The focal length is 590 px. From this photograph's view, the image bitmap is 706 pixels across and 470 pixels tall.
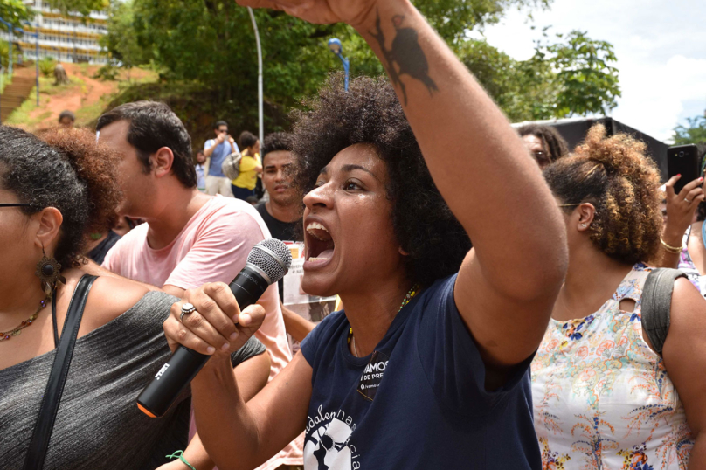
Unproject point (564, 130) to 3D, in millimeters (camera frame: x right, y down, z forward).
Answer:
(2977, -1467, 8273)

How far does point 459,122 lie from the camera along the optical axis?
1108 mm

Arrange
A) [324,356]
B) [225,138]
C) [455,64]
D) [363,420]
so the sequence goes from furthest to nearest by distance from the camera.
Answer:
[225,138] > [324,356] > [363,420] > [455,64]

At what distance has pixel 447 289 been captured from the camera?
1.55m

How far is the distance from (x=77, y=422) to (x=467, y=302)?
1.54 metres

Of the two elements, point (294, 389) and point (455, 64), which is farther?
point (294, 389)

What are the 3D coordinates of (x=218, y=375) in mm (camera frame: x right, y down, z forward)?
(-431, 448, 1882)

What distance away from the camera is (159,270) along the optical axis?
332cm

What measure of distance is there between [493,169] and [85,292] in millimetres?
1784

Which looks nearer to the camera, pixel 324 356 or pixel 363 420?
pixel 363 420

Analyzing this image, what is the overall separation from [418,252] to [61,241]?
4.89ft

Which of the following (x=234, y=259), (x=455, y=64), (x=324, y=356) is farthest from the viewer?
(x=234, y=259)

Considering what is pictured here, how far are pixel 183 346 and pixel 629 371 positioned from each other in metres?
1.80

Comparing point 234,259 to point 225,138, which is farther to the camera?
point 225,138

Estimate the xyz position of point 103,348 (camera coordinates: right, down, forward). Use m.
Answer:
(-0.93, 0.42, 2.20)

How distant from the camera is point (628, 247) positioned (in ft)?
8.91

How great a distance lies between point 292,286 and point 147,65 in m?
30.9

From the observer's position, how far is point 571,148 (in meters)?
8.03

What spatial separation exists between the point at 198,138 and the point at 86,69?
18499 millimetres

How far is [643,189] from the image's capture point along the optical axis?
2854 mm

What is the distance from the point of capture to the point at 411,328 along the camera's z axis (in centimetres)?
172

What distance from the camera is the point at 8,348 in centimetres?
219

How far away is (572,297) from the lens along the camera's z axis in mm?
2842
